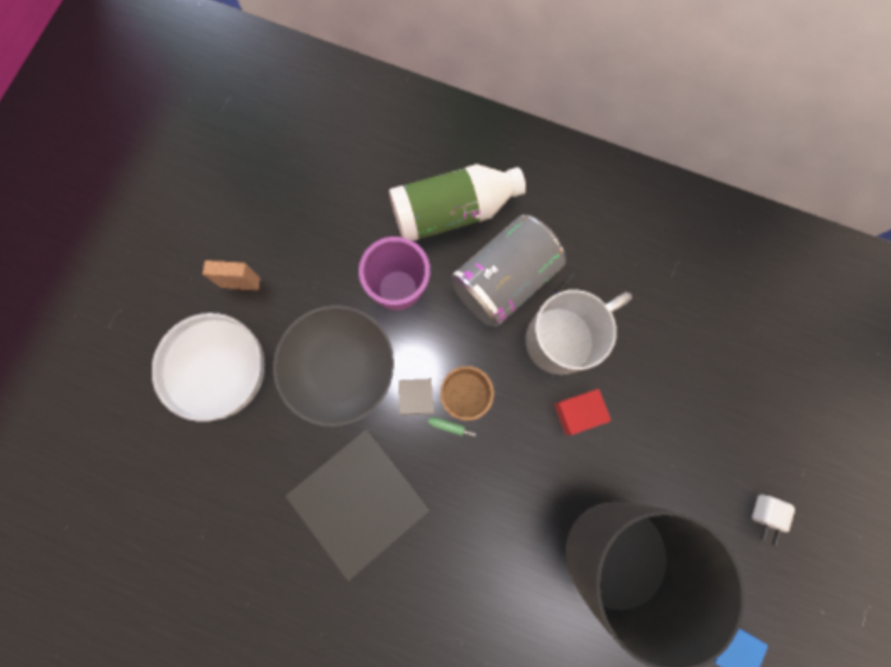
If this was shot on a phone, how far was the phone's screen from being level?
Approx. 10 degrees.
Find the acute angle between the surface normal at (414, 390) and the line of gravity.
Approx. 0 degrees.
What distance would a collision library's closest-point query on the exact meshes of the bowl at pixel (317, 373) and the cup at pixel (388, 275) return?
Approx. 1.7 cm.
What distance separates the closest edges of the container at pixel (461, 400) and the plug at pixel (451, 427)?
Approx. 0.6 cm.
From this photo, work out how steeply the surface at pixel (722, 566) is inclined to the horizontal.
Approx. 89 degrees.
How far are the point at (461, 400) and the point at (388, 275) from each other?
Approx. 16.4 cm.
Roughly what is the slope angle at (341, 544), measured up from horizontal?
Approx. 0 degrees.
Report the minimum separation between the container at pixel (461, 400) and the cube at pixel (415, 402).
Approx. 0.8 cm.
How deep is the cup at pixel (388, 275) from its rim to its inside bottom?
Approx. 7.9 cm.
